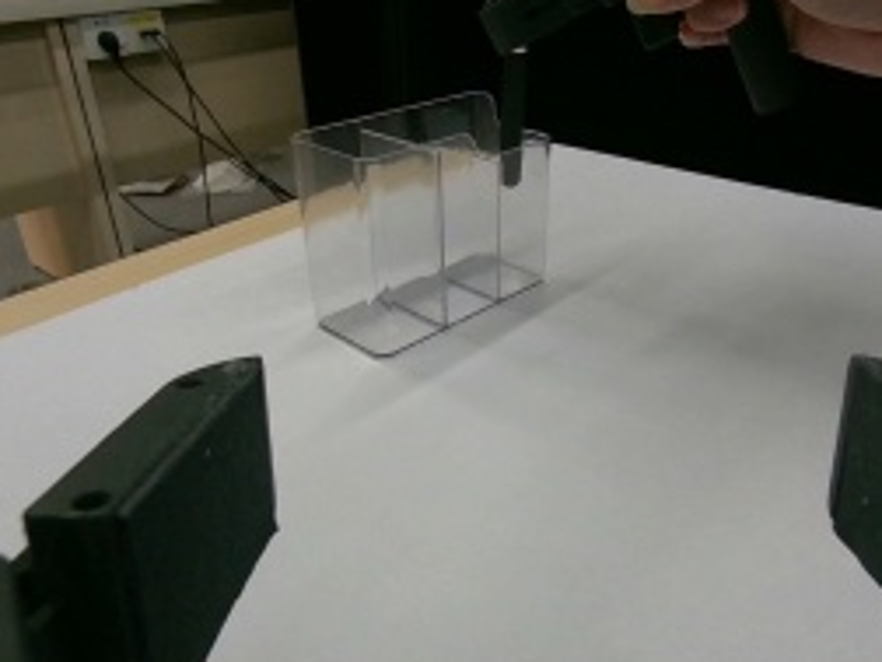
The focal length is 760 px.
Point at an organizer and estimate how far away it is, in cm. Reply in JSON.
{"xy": [425, 201], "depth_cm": 35.3}
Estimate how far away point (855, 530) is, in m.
0.097
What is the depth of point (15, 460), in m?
0.308
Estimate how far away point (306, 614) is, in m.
0.243
